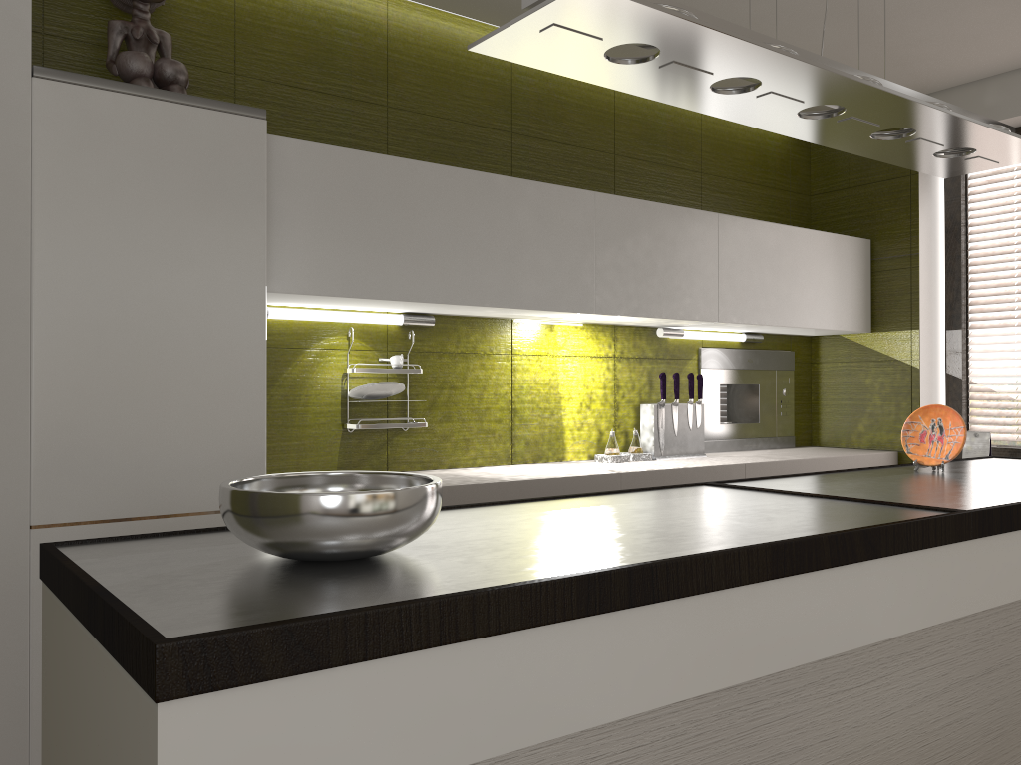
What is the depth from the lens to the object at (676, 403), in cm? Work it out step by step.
Edge pixels: (676, 372), (675, 433)
True size parallel to the image plane ≈ 25.2 cm
Size in pixels = √((676 − 675)² + (433 − 372)²) = 61 px
Focal length ≈ 880 px
Distance = focal length × true size ÷ size in pixels = 880 × 25.2 ÷ 61 = 363.5 cm
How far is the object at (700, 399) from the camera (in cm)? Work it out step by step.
Edge pixels: (698, 373), (699, 427)
True size parallel to the image plane ≈ 22.5 cm
Size in pixels = √((699 − 698)² + (427 − 373)²) = 54 px
Distance = focal length × true size ÷ size in pixels = 880 × 22.5 ÷ 54 = 366.7 cm
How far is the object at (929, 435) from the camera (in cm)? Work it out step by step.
Edge pixels: (900, 435), (966, 435)
True size parallel to the image plane ≈ 18.8 cm
Size in pixels = 966 − 900 = 66 px
Distance = focal length × true size ÷ size in pixels = 880 × 18.8 ÷ 66 = 250.7 cm
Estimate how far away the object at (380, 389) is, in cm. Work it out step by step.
Edge pixels: (348, 391), (405, 389)
True size parallel to the image plane ≈ 18.2 cm
Size in pixels = √((405 − 348)² + (391 − 389)²) = 57 px
Distance = focal length × true size ÷ size in pixels = 880 × 18.2 ÷ 57 = 281.0 cm
